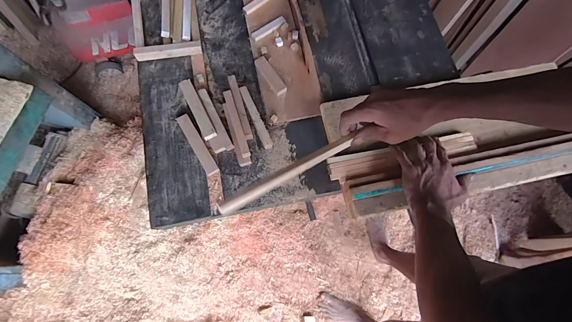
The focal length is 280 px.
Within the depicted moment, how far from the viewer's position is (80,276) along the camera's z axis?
98.8 cm

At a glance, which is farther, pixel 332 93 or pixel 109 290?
pixel 109 290

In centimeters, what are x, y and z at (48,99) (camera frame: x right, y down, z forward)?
(-65.8, -17.0, 77.0)

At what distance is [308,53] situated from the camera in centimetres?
63.6

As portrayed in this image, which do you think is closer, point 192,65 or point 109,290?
point 192,65

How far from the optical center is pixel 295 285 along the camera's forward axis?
43.84 inches

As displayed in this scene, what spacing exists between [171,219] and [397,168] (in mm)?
434

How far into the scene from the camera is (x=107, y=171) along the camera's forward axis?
1003 mm

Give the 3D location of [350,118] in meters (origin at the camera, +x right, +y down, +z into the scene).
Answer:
(0.088, -0.058, 0.378)

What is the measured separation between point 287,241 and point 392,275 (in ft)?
1.55

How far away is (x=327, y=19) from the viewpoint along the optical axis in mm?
669

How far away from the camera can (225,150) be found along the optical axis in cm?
56.8

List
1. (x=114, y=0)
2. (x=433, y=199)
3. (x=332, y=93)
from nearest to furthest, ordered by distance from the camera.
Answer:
(x=433, y=199), (x=332, y=93), (x=114, y=0)

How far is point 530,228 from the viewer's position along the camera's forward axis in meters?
1.38

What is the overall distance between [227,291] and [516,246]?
4.480 feet

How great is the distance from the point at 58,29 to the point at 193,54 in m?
0.96

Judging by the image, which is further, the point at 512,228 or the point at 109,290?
the point at 512,228

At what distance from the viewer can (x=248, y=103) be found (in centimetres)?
57.5

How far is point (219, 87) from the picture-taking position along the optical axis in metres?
0.61

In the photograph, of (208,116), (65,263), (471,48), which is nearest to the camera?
(208,116)

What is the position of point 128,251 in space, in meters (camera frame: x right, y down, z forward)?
(-0.561, 0.324, 0.992)

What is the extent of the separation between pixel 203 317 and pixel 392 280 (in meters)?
0.76

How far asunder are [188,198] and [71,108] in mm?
795
